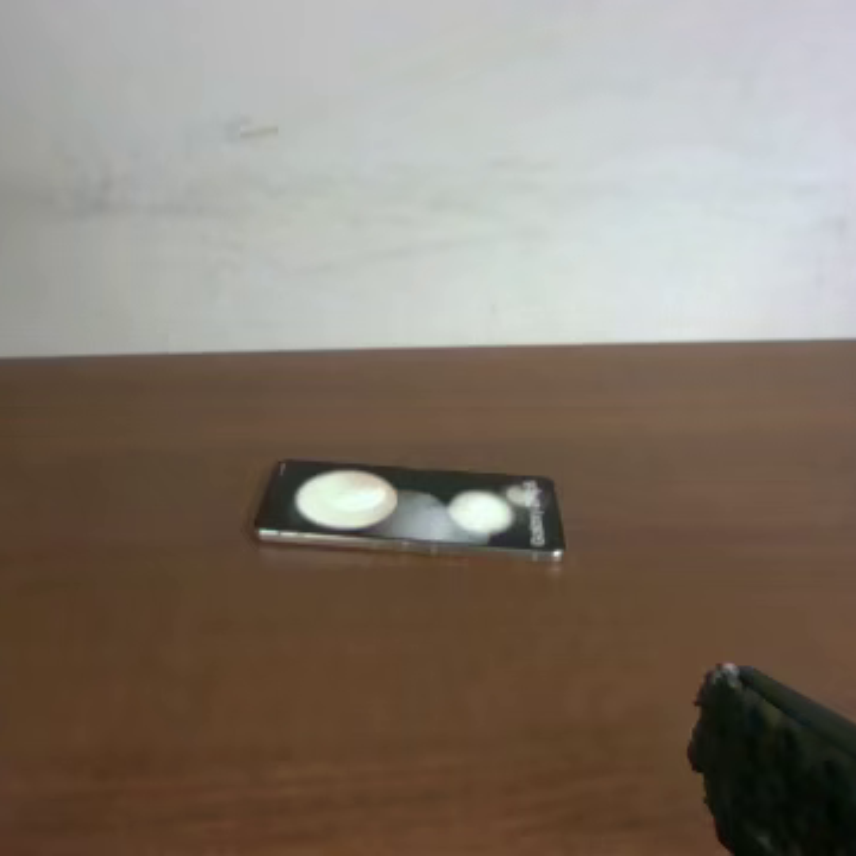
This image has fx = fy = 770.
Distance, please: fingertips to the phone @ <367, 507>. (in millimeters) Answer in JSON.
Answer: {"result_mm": 346}
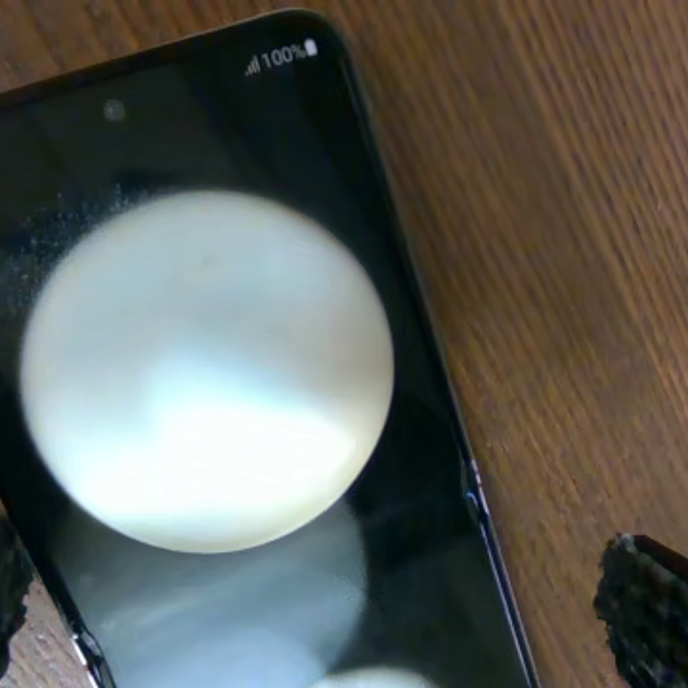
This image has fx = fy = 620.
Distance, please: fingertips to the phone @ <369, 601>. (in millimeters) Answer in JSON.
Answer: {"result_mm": 30}
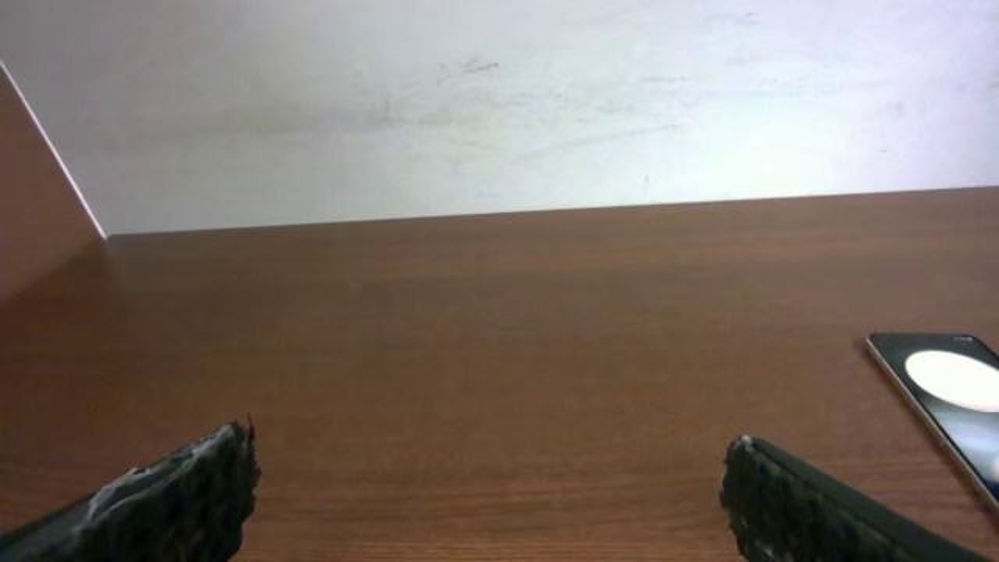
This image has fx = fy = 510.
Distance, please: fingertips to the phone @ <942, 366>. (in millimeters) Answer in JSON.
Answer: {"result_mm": 383}
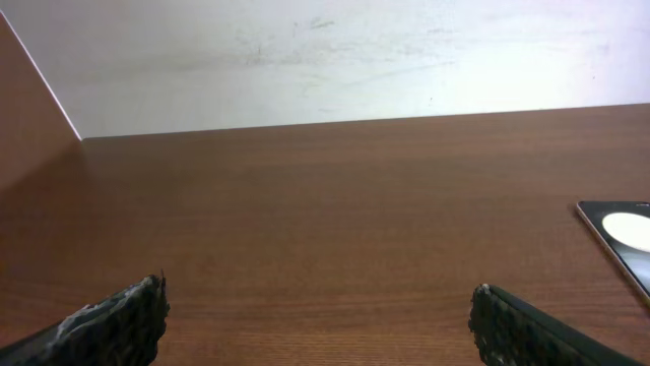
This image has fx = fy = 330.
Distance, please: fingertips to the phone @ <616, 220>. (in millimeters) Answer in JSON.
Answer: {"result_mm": 384}
